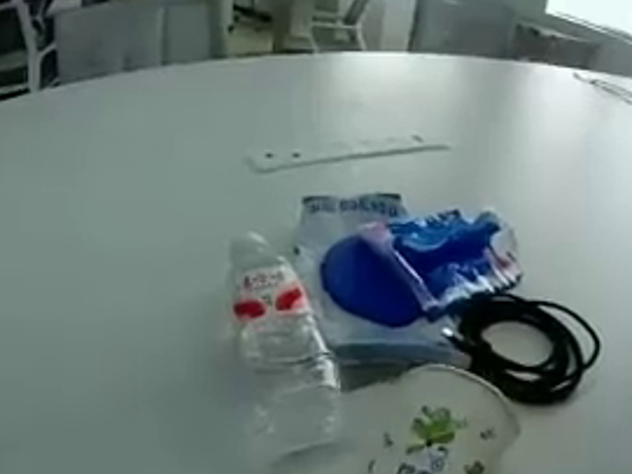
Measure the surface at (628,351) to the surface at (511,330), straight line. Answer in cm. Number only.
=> 11.1
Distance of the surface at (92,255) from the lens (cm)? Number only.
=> 43.1
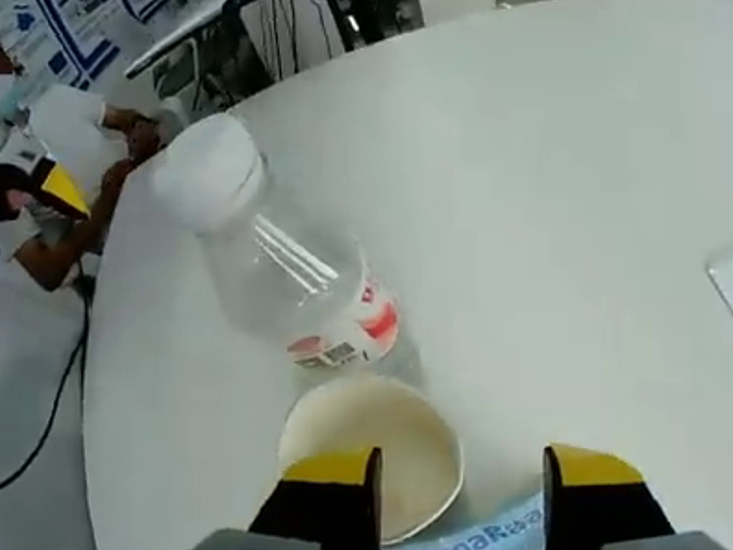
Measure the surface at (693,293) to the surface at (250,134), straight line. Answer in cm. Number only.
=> 46.5
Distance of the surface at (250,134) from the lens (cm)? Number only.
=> 43.4
